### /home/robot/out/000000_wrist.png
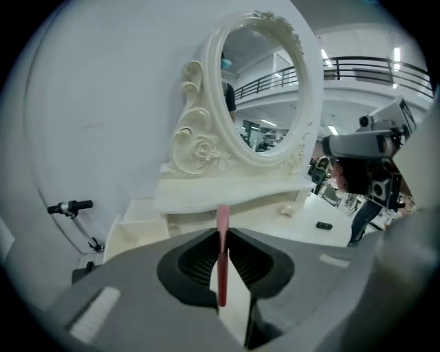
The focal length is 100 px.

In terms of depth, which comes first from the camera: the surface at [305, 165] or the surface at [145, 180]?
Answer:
the surface at [145, 180]
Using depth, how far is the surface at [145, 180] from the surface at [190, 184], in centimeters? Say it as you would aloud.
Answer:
sixteen centimetres
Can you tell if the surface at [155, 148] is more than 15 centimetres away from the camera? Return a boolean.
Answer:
true
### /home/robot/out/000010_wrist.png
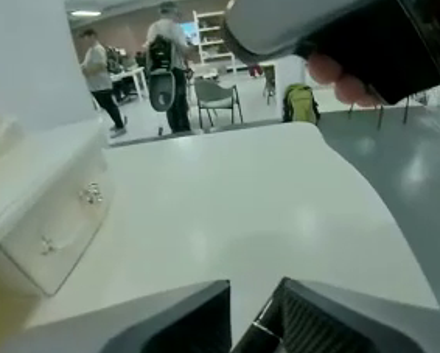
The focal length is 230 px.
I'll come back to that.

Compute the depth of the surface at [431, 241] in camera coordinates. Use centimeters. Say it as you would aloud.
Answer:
ninety-two centimetres
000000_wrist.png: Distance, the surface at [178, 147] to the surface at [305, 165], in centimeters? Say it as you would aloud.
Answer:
eighty-six centimetres
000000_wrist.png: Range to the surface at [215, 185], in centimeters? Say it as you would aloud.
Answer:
thirty centimetres
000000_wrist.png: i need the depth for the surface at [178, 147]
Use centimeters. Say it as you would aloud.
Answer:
twenty-six centimetres
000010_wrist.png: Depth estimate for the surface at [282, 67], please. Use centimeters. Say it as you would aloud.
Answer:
two hundred twenty-seven centimetres
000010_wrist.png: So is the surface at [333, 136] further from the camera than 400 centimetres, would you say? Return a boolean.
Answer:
false
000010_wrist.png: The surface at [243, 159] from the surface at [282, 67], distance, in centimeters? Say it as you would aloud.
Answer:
two hundred thirty-five centimetres
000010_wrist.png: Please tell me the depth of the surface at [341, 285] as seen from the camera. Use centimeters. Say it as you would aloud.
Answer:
fifteen centimetres
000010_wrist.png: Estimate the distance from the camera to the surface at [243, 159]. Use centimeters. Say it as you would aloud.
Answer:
thirty-one centimetres
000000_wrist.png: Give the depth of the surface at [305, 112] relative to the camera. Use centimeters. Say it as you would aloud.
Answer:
thirty-nine centimetres
